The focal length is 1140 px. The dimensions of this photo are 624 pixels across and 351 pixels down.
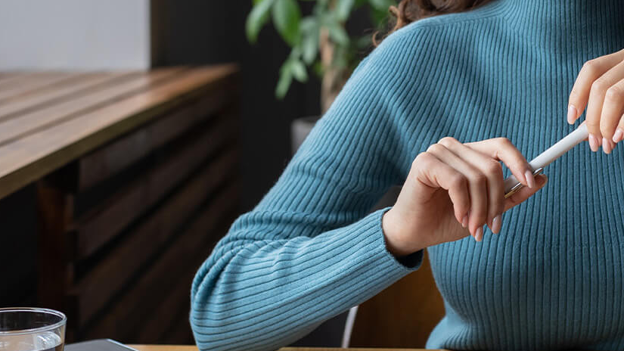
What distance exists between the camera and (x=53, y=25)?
10.3 feet

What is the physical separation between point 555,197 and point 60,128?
100 cm

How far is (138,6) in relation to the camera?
3093 millimetres

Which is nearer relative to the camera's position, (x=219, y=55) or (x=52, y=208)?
(x=52, y=208)

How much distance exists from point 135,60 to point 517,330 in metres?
2.08

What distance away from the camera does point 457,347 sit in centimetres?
124

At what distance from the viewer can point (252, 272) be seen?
3.95 ft

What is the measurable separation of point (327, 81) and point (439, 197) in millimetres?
2193

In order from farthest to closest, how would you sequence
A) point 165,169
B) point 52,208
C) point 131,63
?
point 131,63 > point 165,169 > point 52,208

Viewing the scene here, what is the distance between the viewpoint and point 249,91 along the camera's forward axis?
14.6 ft

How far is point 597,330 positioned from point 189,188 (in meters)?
1.80

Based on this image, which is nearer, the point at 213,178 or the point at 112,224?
the point at 112,224

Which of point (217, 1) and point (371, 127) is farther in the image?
point (217, 1)

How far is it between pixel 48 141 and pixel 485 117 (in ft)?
2.55

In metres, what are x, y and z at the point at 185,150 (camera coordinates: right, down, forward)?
(-0.31, -0.06, 2.84)

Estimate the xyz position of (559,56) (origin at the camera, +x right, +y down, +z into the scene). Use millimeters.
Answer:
(296, -142, 1338)

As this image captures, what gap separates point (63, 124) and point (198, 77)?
3.30 ft

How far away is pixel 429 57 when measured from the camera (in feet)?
4.47

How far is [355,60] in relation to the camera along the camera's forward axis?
11.1 feet

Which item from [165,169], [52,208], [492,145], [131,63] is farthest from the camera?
[131,63]

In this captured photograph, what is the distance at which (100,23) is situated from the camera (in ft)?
10.2

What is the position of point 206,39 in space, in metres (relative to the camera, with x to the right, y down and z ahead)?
(-0.35, -0.46, 3.87)

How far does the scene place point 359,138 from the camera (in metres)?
1.31
